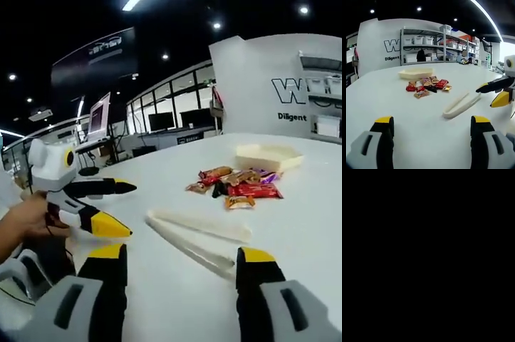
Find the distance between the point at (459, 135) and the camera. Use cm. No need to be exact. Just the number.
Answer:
9
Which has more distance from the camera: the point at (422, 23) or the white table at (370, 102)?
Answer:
point at (422, 23)
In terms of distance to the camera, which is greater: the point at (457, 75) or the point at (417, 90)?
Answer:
point at (457, 75)
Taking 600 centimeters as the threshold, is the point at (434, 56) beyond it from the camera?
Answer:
no
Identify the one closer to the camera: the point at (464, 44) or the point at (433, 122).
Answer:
point at (433, 122)
